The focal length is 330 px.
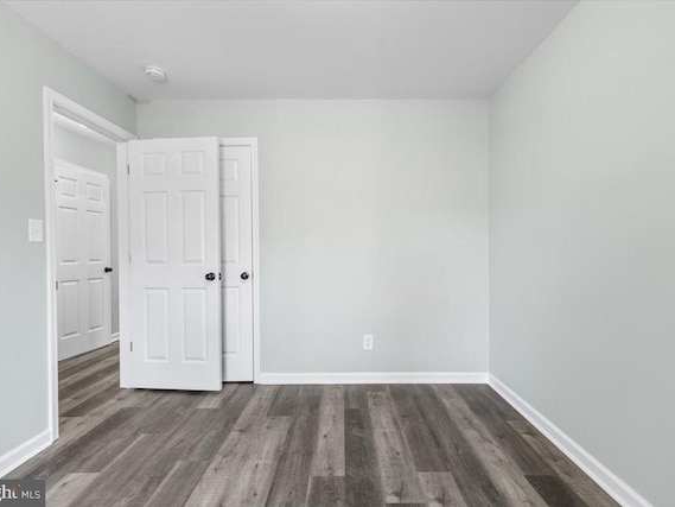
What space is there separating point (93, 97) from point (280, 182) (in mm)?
1431

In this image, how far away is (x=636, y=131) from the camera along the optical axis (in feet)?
4.53

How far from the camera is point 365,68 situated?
233 cm

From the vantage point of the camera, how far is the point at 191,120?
2.86 m

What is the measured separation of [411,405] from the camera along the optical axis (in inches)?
94.6

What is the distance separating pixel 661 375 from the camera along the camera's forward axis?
1.28 meters

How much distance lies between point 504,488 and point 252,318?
2097 mm

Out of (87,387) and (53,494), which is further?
(87,387)

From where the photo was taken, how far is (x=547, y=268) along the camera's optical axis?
2.00 meters

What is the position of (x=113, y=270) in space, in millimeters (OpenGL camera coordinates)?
(-2833, -209, -4181)

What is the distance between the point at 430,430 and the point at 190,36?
285 centimetres

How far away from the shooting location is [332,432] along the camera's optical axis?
2032 millimetres

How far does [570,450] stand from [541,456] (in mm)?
157

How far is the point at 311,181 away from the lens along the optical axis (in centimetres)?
283

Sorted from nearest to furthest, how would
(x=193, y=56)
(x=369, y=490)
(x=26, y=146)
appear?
(x=369, y=490)
(x=26, y=146)
(x=193, y=56)

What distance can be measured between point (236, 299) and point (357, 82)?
2.04 meters

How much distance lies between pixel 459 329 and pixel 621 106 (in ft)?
6.31

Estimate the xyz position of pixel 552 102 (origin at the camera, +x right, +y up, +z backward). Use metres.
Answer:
(1.30, 0.91, -1.95)

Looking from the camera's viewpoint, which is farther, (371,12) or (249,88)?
(249,88)

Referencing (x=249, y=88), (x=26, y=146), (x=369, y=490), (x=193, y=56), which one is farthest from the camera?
(x=249, y=88)

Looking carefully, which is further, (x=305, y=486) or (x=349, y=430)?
(x=349, y=430)

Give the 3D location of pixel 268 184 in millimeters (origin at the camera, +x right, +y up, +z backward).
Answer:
(-593, 595, -2834)

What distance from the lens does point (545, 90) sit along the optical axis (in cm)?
202
